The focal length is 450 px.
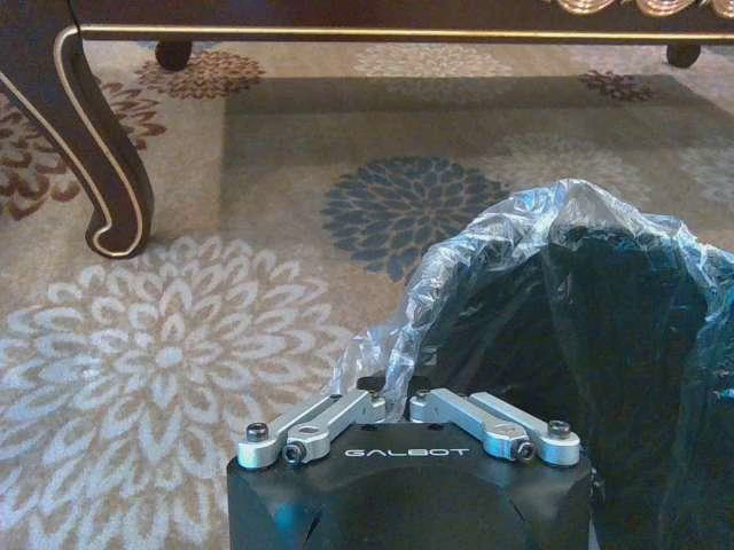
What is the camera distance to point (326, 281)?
66.7 cm

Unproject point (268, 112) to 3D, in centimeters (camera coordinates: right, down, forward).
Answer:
(-22.5, -37.9, 101.2)

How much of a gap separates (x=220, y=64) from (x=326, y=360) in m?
0.959

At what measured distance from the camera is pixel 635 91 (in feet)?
4.127

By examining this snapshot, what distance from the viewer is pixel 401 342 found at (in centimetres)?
17.9

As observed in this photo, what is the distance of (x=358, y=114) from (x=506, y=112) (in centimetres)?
36.6

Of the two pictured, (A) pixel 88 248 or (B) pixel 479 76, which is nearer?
(A) pixel 88 248

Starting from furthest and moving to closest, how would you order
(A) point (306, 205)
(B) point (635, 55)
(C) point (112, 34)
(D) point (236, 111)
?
(B) point (635, 55)
(D) point (236, 111)
(A) point (306, 205)
(C) point (112, 34)

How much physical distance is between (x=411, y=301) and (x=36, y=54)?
514 millimetres

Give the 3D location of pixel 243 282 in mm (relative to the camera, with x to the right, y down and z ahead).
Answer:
(-181, 2, 653)

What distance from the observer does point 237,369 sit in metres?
0.553

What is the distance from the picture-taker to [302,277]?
667mm

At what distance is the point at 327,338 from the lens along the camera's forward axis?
0.594 metres

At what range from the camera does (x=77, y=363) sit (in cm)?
54.1

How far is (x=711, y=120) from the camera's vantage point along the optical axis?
3.786 feet

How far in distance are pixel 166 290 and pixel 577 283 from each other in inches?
22.17

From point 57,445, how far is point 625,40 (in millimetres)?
828

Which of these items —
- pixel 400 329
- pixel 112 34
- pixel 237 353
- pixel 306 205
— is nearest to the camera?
pixel 400 329

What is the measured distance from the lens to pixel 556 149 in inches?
38.98

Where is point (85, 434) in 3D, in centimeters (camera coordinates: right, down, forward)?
(-30.6, 16.6, 48.3)

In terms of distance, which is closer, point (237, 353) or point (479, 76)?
point (237, 353)

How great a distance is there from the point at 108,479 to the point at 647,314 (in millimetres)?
498

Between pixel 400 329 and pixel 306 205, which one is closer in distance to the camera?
pixel 400 329
